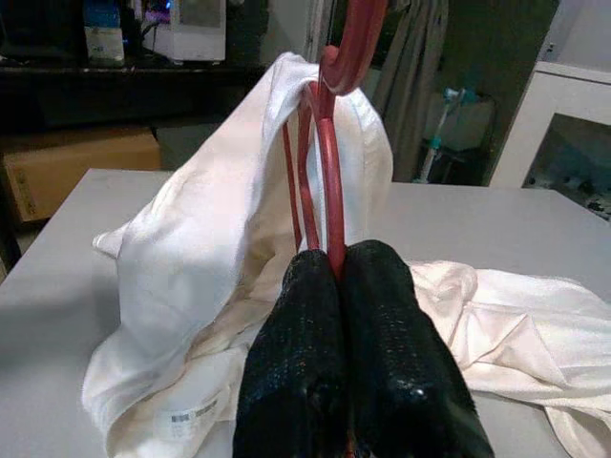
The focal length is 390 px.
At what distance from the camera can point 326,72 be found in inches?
3.32

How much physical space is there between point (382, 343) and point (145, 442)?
0.665 ft

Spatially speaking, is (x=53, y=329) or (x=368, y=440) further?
(x=53, y=329)

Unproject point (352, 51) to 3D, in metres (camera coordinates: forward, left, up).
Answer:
(0.070, -0.009, 0.032)

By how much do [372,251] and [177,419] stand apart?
179 millimetres

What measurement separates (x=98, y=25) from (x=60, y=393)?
56.32 inches

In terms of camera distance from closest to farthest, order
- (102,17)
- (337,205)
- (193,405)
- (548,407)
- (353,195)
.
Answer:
1. (337,205)
2. (353,195)
3. (193,405)
4. (548,407)
5. (102,17)

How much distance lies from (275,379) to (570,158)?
98.4 centimetres

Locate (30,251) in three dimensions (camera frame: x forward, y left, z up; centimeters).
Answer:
(35.2, 24.7, -2.1)

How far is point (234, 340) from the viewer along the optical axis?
0.235m

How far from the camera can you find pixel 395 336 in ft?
0.204

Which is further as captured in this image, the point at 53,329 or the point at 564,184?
the point at 564,184

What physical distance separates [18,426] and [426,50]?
53.42 inches

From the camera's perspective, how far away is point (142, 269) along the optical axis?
22.6 centimetres

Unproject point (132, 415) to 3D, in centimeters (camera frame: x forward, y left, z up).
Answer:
(21.6, 9.5, -10.5)

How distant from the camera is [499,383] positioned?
0.899 feet

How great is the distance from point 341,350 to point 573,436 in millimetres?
286

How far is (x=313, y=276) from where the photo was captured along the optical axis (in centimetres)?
8.0

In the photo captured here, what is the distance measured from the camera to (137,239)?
0.744 feet

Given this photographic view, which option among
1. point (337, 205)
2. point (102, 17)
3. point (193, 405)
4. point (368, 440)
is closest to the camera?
point (368, 440)

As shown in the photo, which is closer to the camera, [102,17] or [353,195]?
[353,195]

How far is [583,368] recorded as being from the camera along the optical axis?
0.286 metres

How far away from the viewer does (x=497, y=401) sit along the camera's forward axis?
27.1cm
